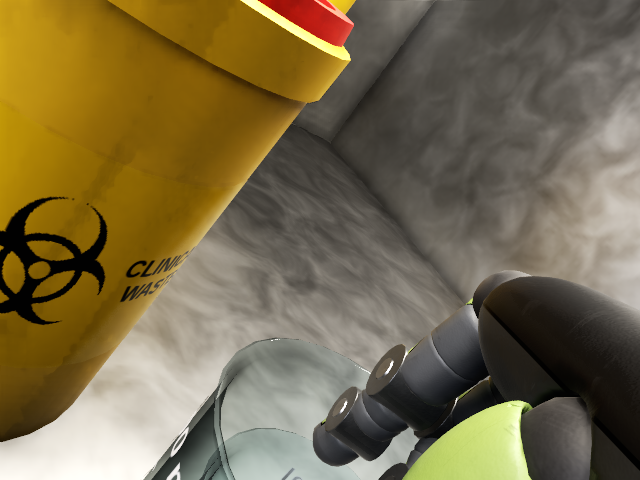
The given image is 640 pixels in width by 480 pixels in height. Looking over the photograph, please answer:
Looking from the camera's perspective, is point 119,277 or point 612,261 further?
point 612,261

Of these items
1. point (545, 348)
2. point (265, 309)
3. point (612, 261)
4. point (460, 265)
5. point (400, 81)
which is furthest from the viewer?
point (400, 81)

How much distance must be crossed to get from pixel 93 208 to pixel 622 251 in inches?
24.89

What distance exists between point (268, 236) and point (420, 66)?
50.7 cm

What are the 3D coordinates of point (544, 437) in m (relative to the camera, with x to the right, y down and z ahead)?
(0.031, 0.028, 0.081)

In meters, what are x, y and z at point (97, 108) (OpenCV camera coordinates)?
(-0.061, -0.036, 0.158)

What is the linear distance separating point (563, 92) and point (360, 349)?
47.3cm

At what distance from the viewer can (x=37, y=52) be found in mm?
149

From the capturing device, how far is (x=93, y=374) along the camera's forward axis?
259mm

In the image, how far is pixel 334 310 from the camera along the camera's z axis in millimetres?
523

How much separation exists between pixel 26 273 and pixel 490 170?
0.704 m

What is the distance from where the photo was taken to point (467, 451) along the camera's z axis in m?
0.085

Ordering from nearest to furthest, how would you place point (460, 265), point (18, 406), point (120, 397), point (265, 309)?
point (18, 406) → point (120, 397) → point (265, 309) → point (460, 265)

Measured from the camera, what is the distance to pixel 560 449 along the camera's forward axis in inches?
3.10

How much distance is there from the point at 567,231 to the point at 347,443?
2.024ft

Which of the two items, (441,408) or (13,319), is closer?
(441,408)

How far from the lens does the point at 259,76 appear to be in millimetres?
166

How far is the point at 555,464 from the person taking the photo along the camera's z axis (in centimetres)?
7.8

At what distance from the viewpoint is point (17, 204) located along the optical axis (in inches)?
6.68

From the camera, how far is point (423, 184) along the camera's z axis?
34.37 inches

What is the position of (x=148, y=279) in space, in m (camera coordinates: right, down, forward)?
(-0.064, 0.015, 0.216)

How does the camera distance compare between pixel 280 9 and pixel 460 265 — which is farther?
pixel 460 265

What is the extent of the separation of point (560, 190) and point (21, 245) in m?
0.674
